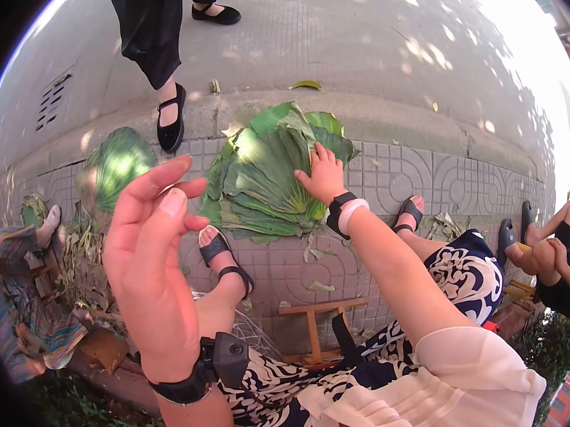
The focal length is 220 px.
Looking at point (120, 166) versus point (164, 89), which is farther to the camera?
point (120, 166)

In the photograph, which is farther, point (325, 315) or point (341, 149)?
point (325, 315)

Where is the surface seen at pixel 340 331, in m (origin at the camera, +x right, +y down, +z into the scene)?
(0.116, 0.254, 0.409)

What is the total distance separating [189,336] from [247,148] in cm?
49.8

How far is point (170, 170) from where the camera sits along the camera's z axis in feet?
0.46

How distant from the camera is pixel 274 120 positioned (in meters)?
0.55

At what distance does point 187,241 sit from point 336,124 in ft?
1.86

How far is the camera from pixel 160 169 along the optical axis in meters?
0.14

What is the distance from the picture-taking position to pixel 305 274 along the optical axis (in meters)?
0.69

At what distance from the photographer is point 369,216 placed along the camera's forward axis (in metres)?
0.39

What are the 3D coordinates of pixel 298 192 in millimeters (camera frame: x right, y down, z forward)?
(36, -54, 571)

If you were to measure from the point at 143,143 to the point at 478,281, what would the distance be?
912 mm

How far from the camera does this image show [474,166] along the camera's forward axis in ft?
2.18

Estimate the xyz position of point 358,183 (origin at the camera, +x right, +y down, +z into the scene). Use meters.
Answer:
(0.229, -0.095, 0.656)

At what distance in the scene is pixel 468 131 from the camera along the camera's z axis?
674 millimetres

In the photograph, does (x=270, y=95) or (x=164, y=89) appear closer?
(x=164, y=89)

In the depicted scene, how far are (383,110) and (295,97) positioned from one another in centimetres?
30.9

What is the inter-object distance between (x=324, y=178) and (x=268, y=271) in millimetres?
366

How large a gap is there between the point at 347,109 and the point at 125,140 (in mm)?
762

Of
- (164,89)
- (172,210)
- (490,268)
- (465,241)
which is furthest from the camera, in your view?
(164,89)

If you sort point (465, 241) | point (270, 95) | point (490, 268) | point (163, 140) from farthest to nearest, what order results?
point (270, 95)
point (163, 140)
point (465, 241)
point (490, 268)

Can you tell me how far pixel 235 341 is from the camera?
15.8cm

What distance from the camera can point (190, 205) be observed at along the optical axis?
2.091 feet
